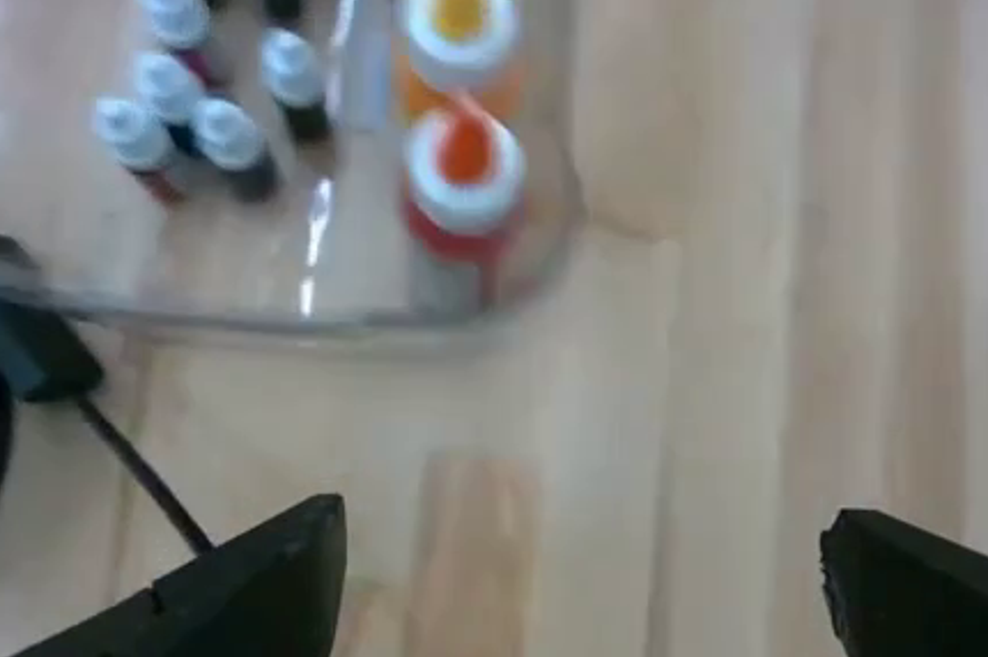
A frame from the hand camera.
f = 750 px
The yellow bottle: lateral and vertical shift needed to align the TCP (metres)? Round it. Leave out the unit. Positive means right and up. (-0.03, 0.07)
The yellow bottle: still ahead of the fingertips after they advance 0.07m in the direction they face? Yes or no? Yes.
